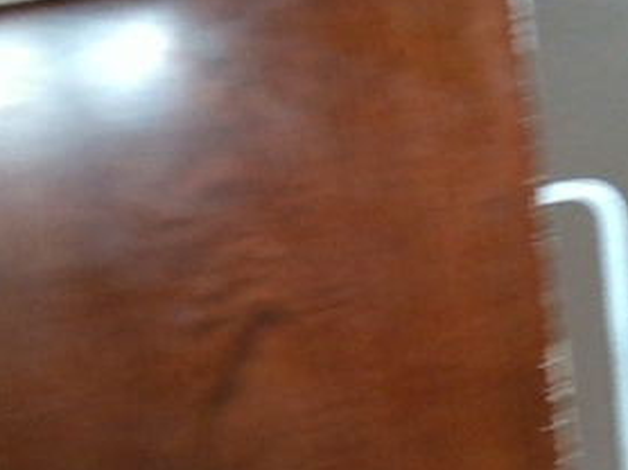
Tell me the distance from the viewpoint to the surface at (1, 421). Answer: Looking through the camera, the surface at (1, 421) is about 33.2 centimeters away.
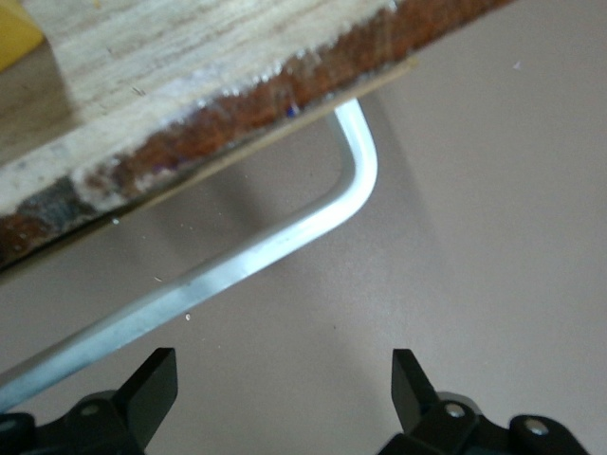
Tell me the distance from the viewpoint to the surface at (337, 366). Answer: Looking through the camera, the surface at (337, 366) is about 27.9 centimeters away.
